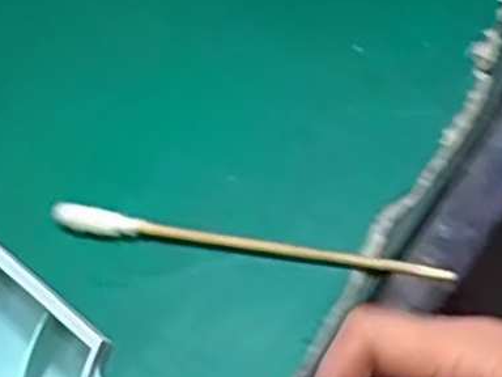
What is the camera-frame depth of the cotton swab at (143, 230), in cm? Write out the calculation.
Edge pixels: (51, 215), (456, 281)
Physical size parallel to the image plane ≈ 22.1 cm
Size in pixels = √((456 − 51)² + (281 − 215)²) = 410 px
Focal length ≈ 920 px
Distance = focal length × physical size ÷ size in pixels = 920 × 22.1 ÷ 410 = 49.6 cm
